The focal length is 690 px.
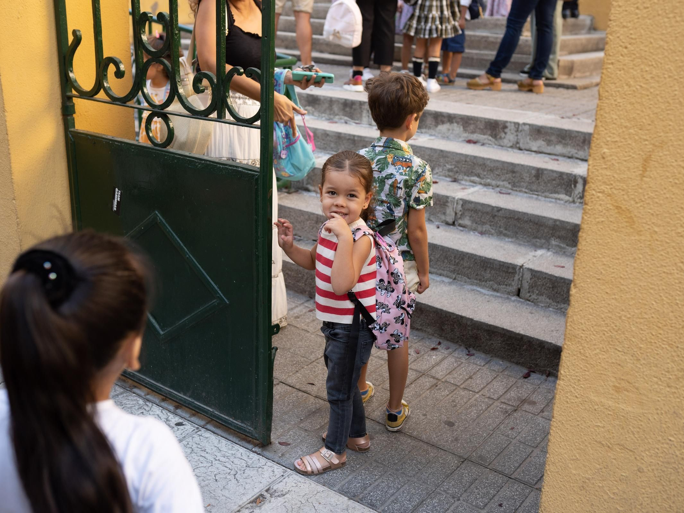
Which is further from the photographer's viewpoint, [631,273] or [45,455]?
[631,273]

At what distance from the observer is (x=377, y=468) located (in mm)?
3016

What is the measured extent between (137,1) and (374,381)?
7.30 ft

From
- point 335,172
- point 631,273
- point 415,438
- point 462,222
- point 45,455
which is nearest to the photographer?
point 45,455

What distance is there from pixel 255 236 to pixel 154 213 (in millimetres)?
634

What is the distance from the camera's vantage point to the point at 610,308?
70.0 inches

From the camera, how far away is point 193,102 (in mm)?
3101

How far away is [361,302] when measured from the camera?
110 inches

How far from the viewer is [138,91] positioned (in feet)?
10.3

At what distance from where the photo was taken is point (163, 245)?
3218 mm

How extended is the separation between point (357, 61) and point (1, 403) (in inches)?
239

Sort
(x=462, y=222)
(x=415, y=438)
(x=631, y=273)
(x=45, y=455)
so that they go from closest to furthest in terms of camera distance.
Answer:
(x=45, y=455) → (x=631, y=273) → (x=415, y=438) → (x=462, y=222)

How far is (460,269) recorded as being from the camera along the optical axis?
444 cm

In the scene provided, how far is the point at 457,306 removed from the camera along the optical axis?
4.11m

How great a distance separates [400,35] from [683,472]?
299 inches

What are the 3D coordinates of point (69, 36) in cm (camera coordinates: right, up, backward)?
(-133, 107, -336)

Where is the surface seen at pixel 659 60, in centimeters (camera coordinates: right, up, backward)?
(73, 45, -158)

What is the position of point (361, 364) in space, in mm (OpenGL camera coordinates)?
(82, -453, -2882)

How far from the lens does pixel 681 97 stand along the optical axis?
1563mm

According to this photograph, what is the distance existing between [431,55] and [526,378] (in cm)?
414

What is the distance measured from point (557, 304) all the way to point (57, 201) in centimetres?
285

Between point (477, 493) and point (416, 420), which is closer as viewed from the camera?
point (477, 493)
